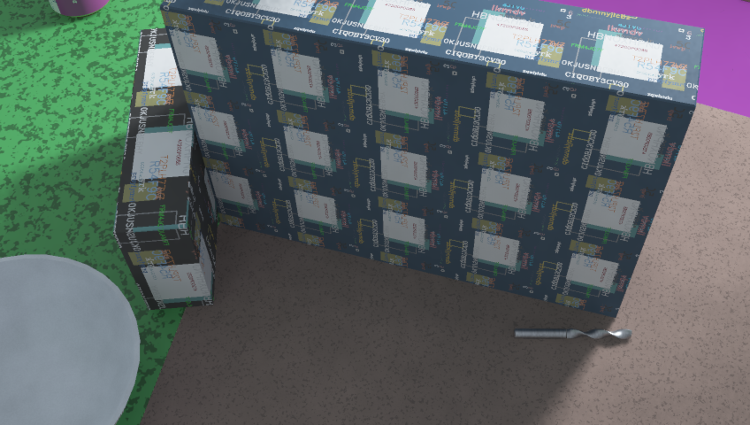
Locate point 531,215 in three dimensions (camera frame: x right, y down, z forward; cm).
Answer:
(8.9, 0.2, 48.7)

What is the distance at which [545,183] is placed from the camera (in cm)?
46.3

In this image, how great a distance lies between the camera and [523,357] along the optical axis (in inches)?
20.78

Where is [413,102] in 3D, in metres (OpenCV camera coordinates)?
(0.020, -0.057, 0.445)

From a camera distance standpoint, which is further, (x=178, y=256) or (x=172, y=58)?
(x=172, y=58)

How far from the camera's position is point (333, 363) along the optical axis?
52.9 cm

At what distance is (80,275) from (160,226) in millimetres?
77

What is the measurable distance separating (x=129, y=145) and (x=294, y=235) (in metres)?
0.12

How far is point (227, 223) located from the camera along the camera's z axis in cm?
59.4

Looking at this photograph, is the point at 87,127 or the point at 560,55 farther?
the point at 87,127

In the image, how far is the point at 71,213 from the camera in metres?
0.60

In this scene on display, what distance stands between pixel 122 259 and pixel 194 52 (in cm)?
18.0

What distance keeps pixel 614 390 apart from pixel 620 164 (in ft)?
0.50

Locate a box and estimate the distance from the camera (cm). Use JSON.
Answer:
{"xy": [164, 188], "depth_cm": 50.5}

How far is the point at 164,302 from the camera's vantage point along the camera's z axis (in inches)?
21.60

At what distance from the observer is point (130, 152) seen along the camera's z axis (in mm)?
523

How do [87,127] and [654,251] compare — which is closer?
[654,251]

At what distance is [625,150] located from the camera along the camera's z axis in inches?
16.78
